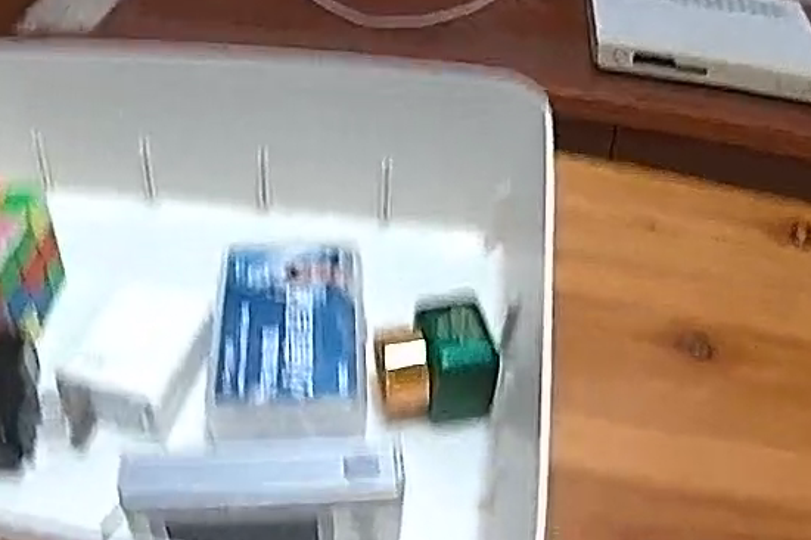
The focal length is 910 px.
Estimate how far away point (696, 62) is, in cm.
97.6
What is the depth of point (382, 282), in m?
0.40
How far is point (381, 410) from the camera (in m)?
0.35
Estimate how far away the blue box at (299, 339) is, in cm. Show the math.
Real size ≈ 5.7 cm
Edge pixels: (212, 342), (366, 338)
Size in pixels = √((366 − 212)² + (342 − 338)²) = 154 px
Depth = focal length × real size / size in pixels = 910 × 5.7 / 154 = 33.7 cm
